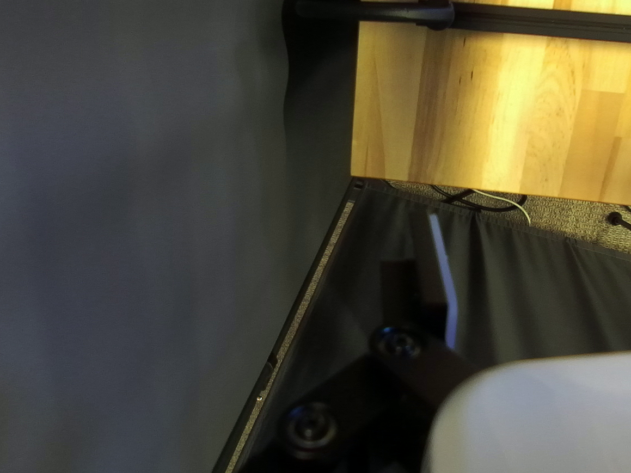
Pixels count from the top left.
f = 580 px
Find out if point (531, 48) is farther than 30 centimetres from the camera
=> Yes.
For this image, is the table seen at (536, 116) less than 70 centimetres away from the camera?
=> Yes.
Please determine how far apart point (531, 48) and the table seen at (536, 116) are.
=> 5.7 centimetres.
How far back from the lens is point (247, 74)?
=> 54.6 centimetres.
